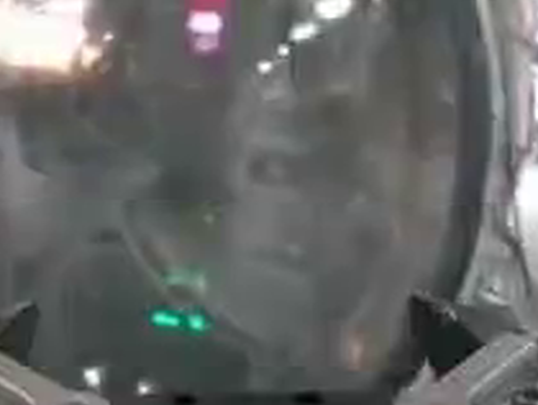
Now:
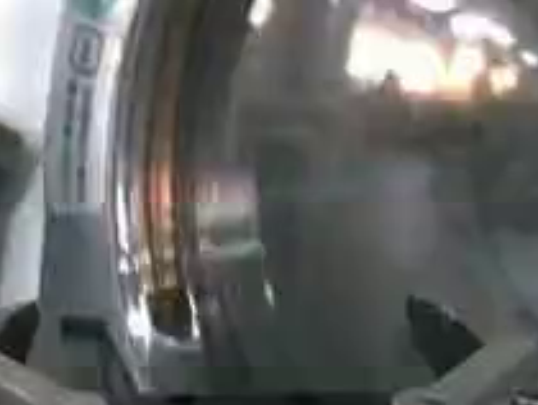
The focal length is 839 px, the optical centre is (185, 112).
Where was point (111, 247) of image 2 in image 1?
out of view
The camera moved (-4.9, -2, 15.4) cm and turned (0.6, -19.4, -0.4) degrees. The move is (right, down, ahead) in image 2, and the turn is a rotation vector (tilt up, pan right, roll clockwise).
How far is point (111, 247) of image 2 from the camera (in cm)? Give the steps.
Same point in image 1: out of view, so can't triangulate
Estimated depth: about 40.8 cm
